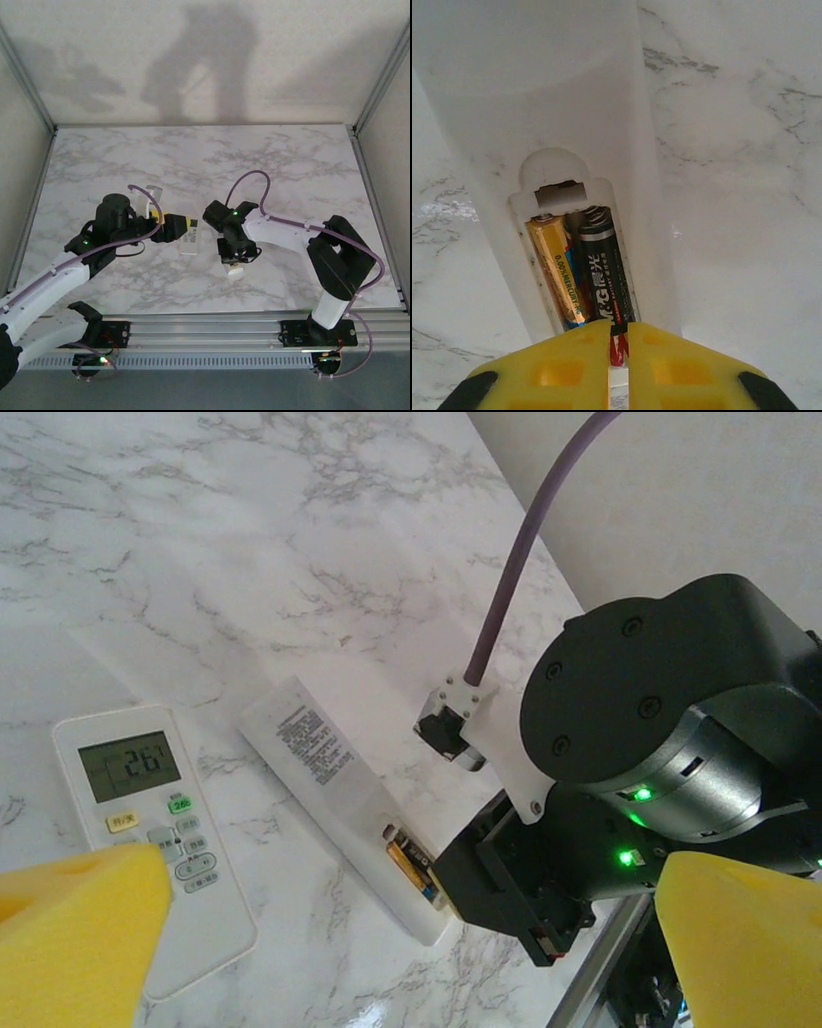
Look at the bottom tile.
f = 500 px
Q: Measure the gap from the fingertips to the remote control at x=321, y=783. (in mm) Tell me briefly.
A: 207 millimeters from the fingertips.
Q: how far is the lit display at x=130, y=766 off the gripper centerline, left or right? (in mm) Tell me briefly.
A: Estimate: 134 millimeters left.
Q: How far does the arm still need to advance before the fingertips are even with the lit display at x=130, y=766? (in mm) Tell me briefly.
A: Looks like 122 millimeters.
